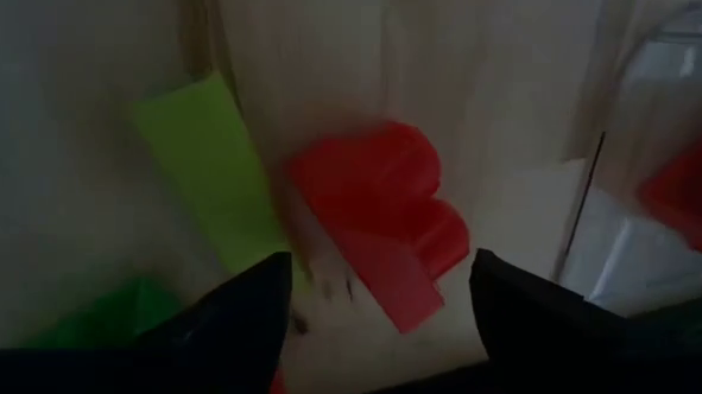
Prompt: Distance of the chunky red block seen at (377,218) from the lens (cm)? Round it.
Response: 11 cm

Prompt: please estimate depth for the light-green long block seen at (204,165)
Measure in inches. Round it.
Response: 4 in

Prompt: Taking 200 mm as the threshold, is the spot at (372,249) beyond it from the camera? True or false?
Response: false

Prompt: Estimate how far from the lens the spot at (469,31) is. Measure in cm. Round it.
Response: 12 cm

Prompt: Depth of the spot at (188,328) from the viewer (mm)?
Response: 63 mm

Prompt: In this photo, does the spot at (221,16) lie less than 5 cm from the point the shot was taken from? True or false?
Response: false

